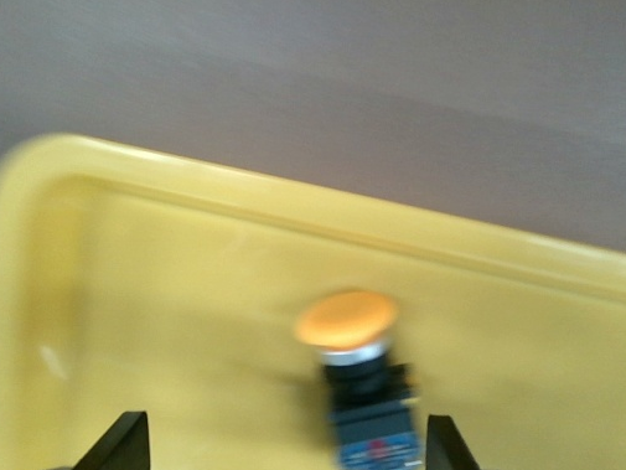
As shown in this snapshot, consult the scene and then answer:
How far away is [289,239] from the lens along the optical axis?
0.673 feet

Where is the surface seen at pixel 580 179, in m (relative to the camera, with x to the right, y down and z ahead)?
(0.110, -0.023, 0.194)

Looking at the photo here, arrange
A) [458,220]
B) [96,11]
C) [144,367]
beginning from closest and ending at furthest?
[458,220], [96,11], [144,367]

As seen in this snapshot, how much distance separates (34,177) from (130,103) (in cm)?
4.8

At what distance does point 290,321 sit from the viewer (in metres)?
0.211

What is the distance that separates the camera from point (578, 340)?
204 mm

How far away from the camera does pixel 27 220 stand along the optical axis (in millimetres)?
192

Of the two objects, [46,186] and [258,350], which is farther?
[258,350]

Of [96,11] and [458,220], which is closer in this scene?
[458,220]

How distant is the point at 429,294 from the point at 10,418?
187 mm

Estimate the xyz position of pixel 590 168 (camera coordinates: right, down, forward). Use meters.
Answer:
(0.113, -0.027, 0.193)

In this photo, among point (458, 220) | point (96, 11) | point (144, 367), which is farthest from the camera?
point (144, 367)

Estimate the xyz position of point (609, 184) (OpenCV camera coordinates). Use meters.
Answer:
(0.122, -0.021, 0.194)

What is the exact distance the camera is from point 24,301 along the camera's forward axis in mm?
200

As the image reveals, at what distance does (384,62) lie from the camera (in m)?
0.191

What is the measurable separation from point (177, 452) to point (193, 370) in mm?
44

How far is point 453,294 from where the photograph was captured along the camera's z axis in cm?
20.5

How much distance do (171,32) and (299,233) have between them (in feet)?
0.312

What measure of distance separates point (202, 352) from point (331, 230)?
8.4 cm

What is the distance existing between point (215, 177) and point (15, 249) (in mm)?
88

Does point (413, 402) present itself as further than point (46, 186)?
Yes

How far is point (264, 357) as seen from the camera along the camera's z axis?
21.5 centimetres

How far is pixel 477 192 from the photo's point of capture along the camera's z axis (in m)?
0.198
